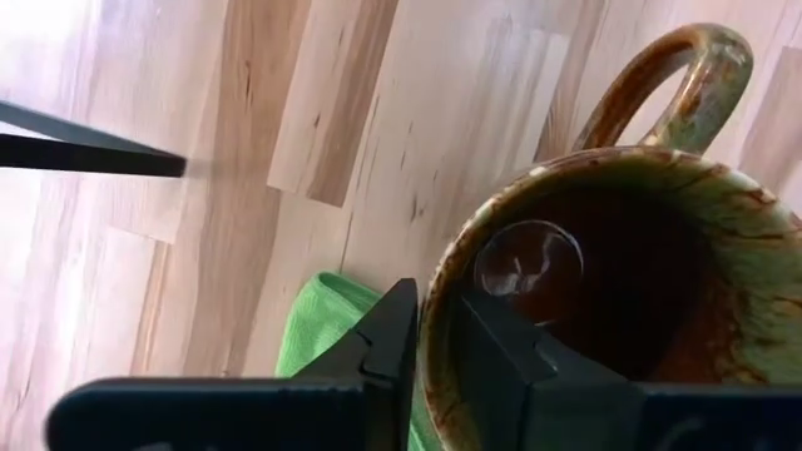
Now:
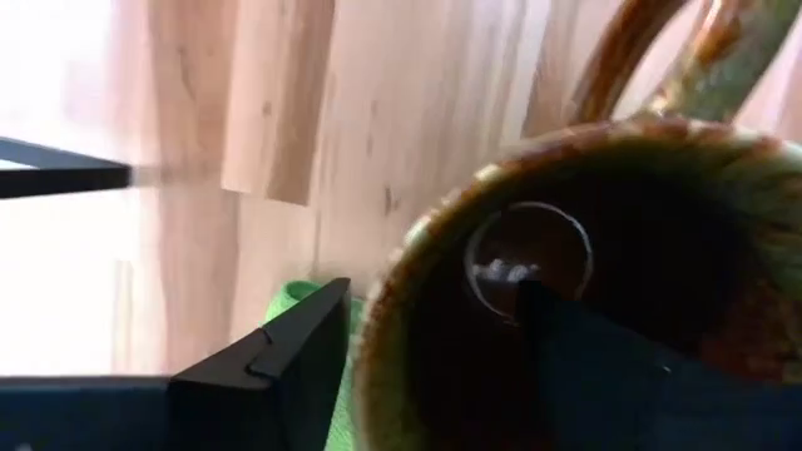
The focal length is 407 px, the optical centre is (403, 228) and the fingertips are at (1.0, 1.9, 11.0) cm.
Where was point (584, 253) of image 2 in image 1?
[581, 262]
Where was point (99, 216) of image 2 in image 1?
[148, 199]
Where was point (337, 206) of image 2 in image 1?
[369, 209]
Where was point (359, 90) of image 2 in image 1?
[399, 113]
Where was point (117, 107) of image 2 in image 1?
[181, 107]
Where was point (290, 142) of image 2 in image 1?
[333, 150]
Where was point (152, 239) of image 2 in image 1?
[195, 224]
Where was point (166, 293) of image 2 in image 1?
[200, 275]
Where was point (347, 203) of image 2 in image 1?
[378, 208]
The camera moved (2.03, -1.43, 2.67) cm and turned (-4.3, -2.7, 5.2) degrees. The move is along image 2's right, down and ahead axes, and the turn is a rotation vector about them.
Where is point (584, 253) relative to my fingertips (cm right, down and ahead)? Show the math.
In image 1: (581, 262)
Lens distortion: small
Without the rotation = (581, 262) rotated by (4.3, 2.7, -5.2) degrees = (605, 214)
Shift in y = 214 - 253 = -39 px
Pixels from centre = 214 - 228 = -14 px
Depth = (focal length × move down - pixels from centre × move ahead) / shift = (407 × (-1.43) - (-14) × 2.67) / (-39) = (-582.01 - (-37.38)) / (-39) = -544.63 / (-39) = 14.0 cm
Right of the camera = (x - centre x) × depth / focal length = (584 - 403) × 14.0 / 407 = 6.2 cm
Down from the camera = (y - centre y) × depth / focal length = (253 - 228) × 14.0 / 407 = 0.9 cm
From the fingertips = (right, down, depth) - fingertips = (6.2, 0.9, 14.0) - (1.0, 1.9, 11.0) = (5.2, -1.0, 3.0) cm
Would closing now pinch that exact spot? no
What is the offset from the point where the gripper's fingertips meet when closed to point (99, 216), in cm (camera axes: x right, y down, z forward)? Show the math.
In image 1: (148, 199)
Lens distortion: small
Without the rotation = (148, 199) rotated by (4.3, 2.7, -5.2) degrees = (170, 191)
Shift in x = 170 - 99 = 71 px
Pixels from centre = 170 - 403 = -233 px
Depth = (focal length × move right - pixels from centre × move ahead) / shift = (407 × 2.03 - (-233) × 2.67) / 71 = (826.21 - (-622.11)) / 71 = 1448.32 / 71 = 20.4 cm
Right of the camera ≈ -15.4 cm
Down from the camera ≈ -0.6 cm
From the fingertips = (right, down, depth) - fingertips = (-15.4, -0.6, 20.4) - (1.0, 1.9, 11.0) = (-16.4, -2.5, 9.4) cm
Would closing now pinch that exact spot? no
